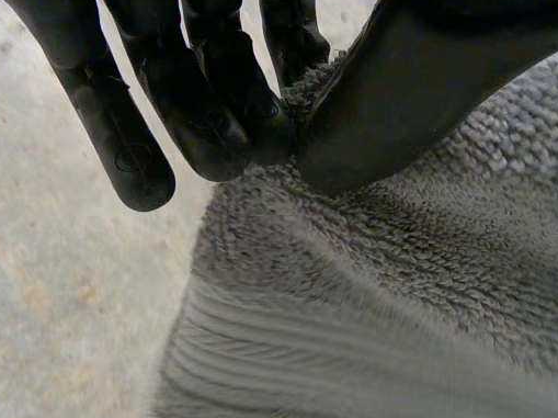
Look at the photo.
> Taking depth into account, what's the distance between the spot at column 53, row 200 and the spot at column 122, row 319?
Around 18.6 cm
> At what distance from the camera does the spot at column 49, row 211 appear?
Around 56.9 cm
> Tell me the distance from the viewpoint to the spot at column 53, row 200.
Around 57.4 cm
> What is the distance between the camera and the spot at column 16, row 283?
Around 54.0 cm
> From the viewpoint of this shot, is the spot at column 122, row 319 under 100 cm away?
Yes
